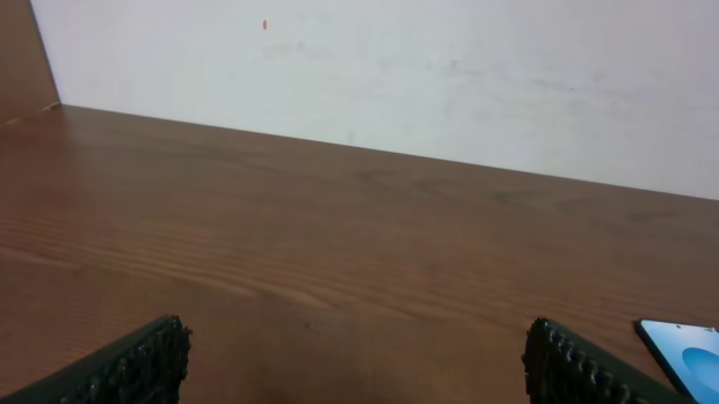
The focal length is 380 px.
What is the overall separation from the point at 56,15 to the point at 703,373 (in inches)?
34.42

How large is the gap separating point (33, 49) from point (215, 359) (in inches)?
23.91

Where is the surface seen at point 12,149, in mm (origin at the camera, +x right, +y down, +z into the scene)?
(-449, -67, 483)

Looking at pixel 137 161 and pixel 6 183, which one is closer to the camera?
pixel 6 183

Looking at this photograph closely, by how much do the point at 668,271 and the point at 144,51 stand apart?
2.497 feet

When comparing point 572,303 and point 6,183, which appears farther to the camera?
point 6,183

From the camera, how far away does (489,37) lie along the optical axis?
0.520 m

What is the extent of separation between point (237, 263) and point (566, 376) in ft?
1.042

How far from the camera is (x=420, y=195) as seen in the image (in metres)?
0.508

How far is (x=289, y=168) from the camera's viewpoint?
0.526 metres

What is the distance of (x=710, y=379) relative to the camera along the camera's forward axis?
291 mm

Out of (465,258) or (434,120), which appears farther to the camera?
(434,120)

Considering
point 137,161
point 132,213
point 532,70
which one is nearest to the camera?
point 132,213

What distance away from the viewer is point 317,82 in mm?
571

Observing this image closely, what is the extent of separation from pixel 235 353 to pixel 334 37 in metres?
0.439

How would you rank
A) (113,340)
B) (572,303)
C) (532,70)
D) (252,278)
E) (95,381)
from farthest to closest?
(532,70), (572,303), (252,278), (113,340), (95,381)

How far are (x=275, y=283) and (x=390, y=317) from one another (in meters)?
0.106

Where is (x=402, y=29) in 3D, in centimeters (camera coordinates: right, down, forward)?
(6.1, -24.1, 52.5)

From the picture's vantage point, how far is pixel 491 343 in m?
0.307

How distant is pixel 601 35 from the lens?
1.671 ft

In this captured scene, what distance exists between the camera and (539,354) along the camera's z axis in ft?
0.289

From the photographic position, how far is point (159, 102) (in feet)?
1.999

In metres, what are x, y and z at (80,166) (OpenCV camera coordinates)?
(-0.348, -0.045, 0.466)
